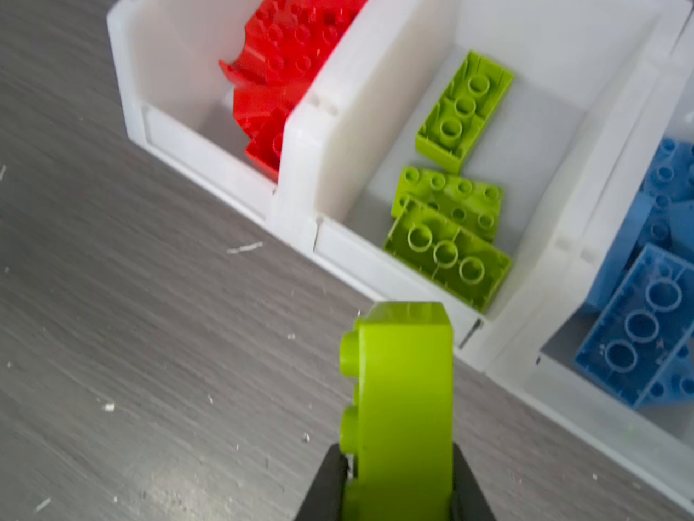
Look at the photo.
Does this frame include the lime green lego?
Yes

